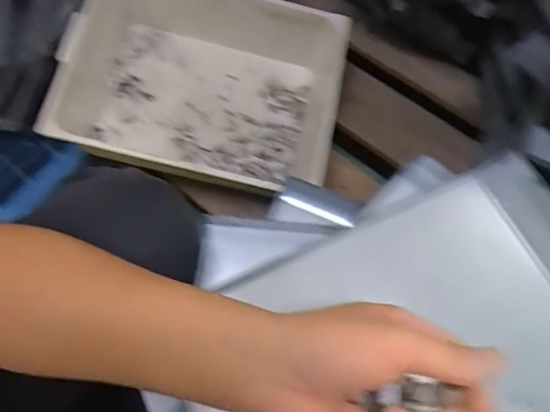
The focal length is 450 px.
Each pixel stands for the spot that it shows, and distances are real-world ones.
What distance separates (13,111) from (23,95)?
43 mm

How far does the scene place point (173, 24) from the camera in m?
0.685

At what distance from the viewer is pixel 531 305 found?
385mm

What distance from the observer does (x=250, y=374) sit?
24.1 centimetres

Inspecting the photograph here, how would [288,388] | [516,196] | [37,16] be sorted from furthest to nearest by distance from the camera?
[37,16] → [516,196] → [288,388]

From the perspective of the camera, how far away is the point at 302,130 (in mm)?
710

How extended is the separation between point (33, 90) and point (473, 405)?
0.601 meters

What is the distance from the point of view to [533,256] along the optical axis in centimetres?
38.8

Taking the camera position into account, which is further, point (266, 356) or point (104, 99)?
point (104, 99)

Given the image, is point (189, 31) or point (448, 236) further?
point (189, 31)

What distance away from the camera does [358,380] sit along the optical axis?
23.9cm

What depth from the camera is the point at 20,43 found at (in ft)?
2.094

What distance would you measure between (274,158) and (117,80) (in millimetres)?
266

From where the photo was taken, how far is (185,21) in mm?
681

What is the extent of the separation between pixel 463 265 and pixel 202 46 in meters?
0.523

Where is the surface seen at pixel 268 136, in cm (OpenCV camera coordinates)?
(-1.1, -10.9, 69.9)

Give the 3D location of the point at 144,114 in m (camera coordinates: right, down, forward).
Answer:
(-0.201, -0.141, 0.675)

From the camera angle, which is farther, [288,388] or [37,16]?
[37,16]

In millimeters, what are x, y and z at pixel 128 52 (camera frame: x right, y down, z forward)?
(-233, -244, 695)

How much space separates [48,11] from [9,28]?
2.79 inches

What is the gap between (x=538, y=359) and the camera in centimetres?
37.7

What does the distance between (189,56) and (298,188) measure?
365 mm

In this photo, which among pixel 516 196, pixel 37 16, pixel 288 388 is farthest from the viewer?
pixel 37 16
